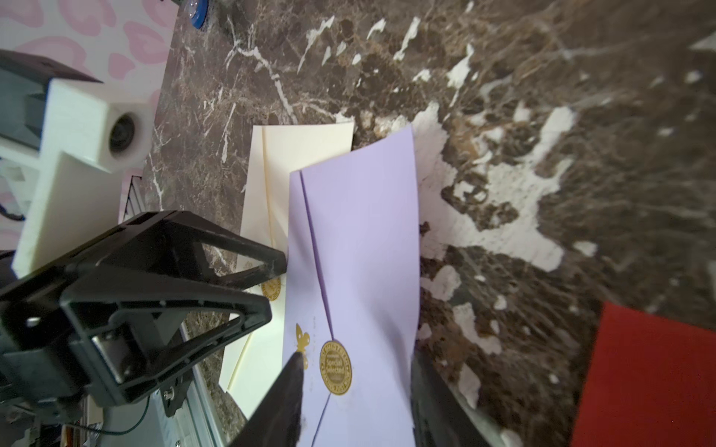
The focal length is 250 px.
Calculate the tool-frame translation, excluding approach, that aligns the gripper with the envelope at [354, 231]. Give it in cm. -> Shift 0.1 centimetres left and 3.0 centimetres up.
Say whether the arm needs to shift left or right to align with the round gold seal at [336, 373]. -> Left, no doubt.
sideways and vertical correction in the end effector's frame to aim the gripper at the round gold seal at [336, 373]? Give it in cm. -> You'd move 1.0 centimetres left and 3.1 centimetres down.
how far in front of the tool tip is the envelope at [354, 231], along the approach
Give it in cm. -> Around 4.6 centimetres forward.
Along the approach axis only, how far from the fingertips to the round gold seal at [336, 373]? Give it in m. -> The round gold seal at [336, 373]: 0.019 metres.
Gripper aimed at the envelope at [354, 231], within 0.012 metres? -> no
